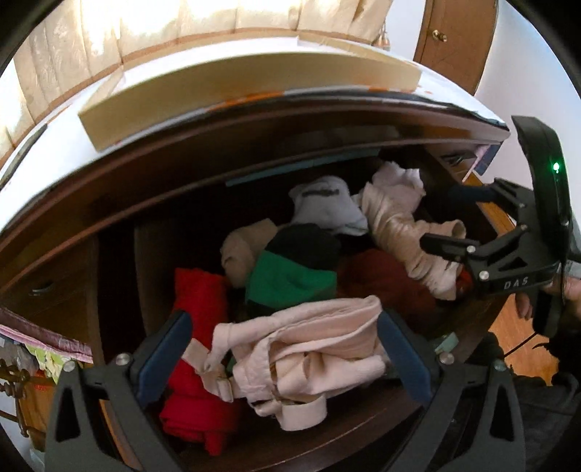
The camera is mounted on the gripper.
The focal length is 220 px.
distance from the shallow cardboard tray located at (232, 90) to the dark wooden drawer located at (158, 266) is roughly 20.1 cm
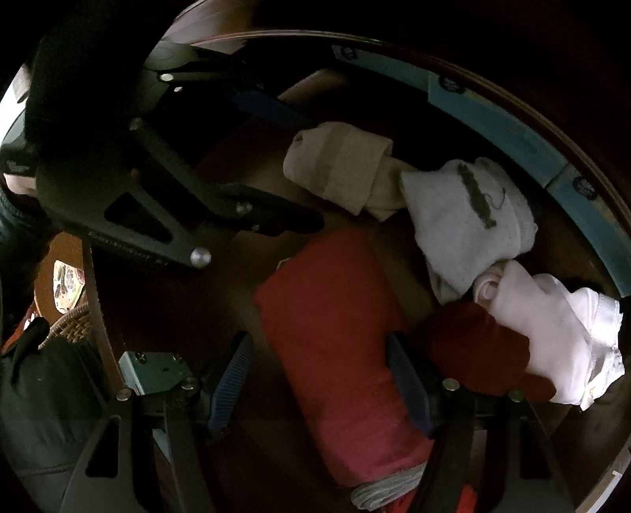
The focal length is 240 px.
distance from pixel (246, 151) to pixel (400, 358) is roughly 20.1 cm
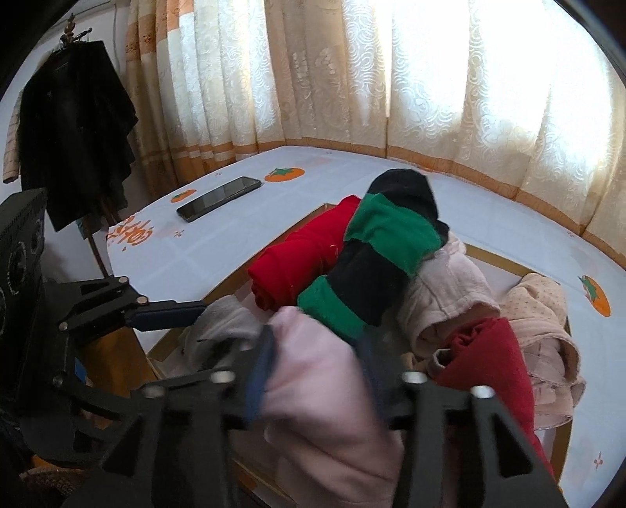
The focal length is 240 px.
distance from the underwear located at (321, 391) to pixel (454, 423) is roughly 5.2 cm
